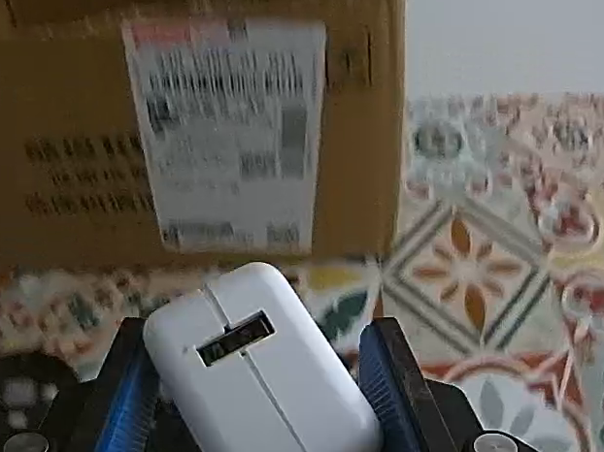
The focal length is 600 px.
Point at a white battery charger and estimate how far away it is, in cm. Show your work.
Pixel: (251, 372)
Endpoints: (194, 436), (335, 353)
Size in pixels = sqrt((335 - 194)^2 + (436 - 353)^2) = 164 px
Physical size: about 2.7 cm
Depth = focal length * physical size / size in pixels = 600 * 2.7 / 164 = 9.9 cm
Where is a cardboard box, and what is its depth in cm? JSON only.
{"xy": [19, 48], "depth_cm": 21.8}
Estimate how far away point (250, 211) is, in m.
0.27
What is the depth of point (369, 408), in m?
0.09
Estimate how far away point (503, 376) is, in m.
0.25
